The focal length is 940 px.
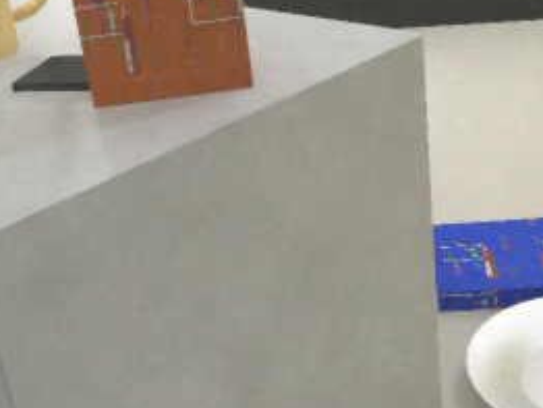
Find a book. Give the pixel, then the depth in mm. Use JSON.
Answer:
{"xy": [529, 261], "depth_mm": 841}

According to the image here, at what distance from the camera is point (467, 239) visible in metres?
0.888

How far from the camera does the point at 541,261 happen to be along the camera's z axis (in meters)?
0.839

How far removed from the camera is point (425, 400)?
0.676 metres

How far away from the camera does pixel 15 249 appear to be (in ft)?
1.325

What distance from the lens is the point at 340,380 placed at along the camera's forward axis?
59.8cm

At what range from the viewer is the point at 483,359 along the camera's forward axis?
731 mm
